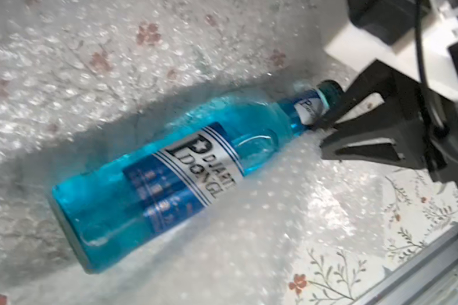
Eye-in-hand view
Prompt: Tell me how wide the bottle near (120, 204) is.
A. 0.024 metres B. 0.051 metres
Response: B. 0.051 metres

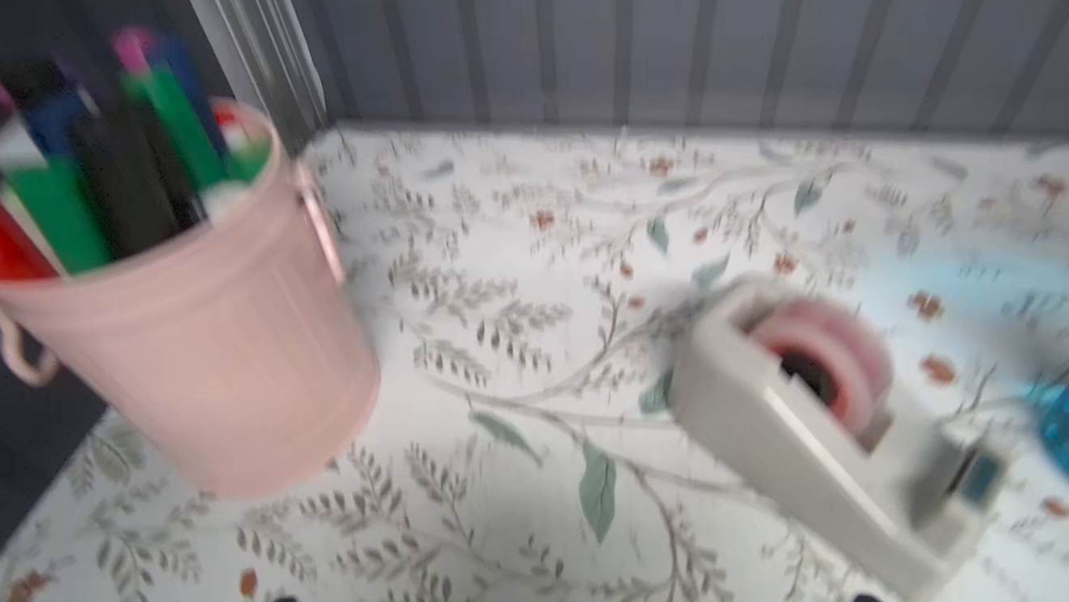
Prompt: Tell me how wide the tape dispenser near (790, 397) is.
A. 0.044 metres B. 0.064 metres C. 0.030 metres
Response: B. 0.064 metres

